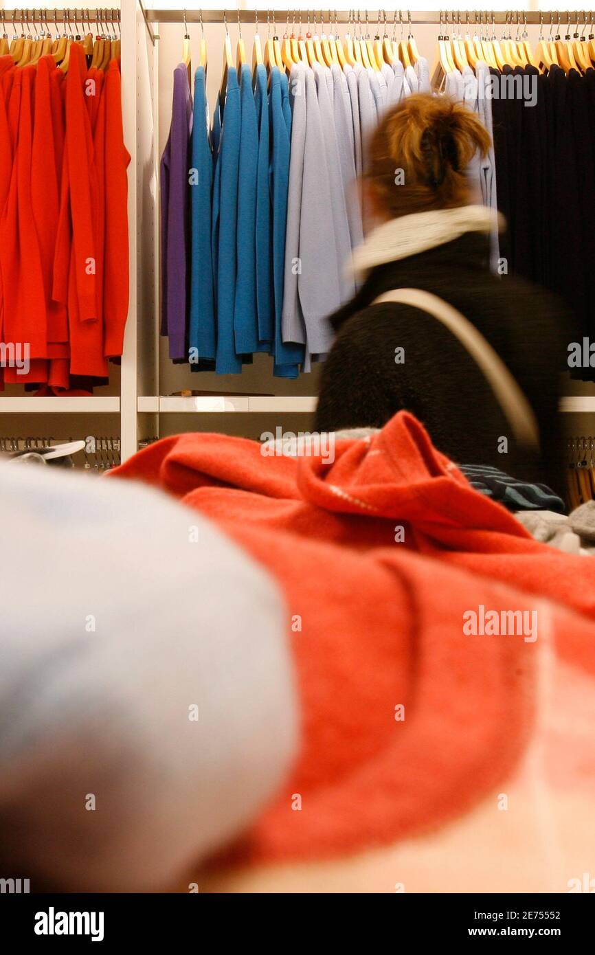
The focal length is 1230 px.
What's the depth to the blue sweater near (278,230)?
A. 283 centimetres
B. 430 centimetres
A

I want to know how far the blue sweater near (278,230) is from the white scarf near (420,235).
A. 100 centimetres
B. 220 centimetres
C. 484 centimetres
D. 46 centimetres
A

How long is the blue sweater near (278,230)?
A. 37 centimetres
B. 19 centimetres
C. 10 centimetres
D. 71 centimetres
D

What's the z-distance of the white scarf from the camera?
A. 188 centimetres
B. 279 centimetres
A

